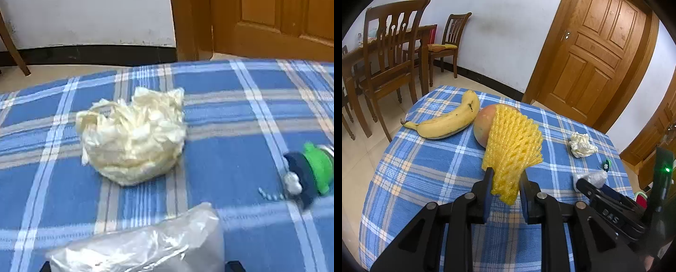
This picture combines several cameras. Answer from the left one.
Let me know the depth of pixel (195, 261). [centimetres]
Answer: 9.8
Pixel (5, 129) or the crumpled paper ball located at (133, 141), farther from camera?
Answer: pixel (5, 129)
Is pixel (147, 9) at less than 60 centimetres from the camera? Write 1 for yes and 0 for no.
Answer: 0
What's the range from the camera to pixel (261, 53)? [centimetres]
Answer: 135.3
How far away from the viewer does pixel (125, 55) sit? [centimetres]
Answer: 142.3
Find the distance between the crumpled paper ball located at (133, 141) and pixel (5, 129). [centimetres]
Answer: 14.7
